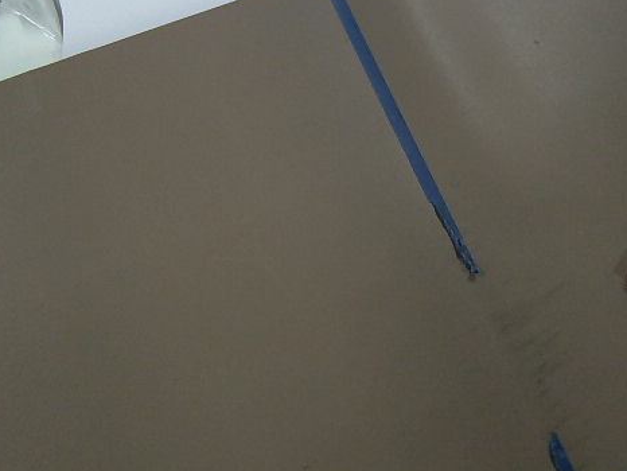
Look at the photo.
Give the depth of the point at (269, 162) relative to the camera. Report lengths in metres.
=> about 0.43 metres
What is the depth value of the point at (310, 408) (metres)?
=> about 0.39 metres
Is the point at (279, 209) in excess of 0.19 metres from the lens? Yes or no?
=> yes
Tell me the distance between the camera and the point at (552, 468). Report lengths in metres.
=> about 0.38 metres
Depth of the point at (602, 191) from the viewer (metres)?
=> about 0.43 metres
